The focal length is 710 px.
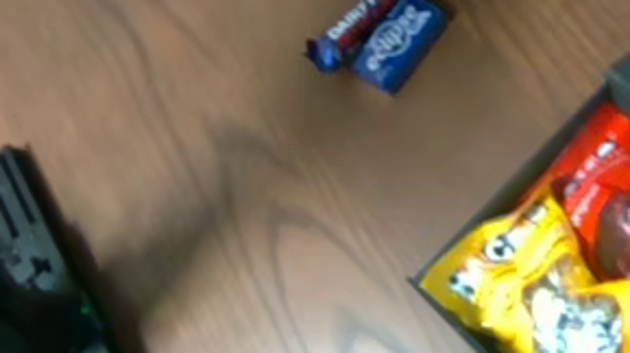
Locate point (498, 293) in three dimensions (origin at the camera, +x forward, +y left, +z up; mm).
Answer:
(433, -116, -73)

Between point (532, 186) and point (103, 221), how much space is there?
0.393 m

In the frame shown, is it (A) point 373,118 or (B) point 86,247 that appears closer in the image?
(A) point 373,118

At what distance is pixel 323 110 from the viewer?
602mm

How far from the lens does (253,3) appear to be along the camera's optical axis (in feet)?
2.199

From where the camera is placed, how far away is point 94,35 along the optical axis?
0.742m

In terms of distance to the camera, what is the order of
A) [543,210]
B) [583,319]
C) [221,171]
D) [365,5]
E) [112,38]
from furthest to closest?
[112,38] > [221,171] > [365,5] > [543,210] > [583,319]

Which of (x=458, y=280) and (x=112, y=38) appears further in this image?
(x=112, y=38)

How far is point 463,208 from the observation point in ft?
1.722

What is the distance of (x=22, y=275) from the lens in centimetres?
63.7

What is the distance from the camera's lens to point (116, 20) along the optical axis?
0.736m

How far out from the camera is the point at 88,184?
683 mm

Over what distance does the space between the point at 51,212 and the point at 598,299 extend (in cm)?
50.3

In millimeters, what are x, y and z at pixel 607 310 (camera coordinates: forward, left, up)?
(397, -172, -79)

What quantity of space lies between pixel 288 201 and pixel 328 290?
8.4cm

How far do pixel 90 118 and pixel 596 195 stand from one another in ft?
1.589

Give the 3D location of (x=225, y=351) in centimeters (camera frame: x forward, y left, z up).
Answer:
(57.1, 6.8, -13.9)

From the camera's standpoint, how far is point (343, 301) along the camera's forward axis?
0.542 metres

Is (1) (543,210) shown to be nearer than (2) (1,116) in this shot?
Yes

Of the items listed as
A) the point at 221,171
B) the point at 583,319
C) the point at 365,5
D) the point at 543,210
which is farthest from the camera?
the point at 221,171

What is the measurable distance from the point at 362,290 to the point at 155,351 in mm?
185

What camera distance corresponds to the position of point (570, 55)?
0.526 m

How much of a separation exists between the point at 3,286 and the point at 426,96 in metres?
0.342
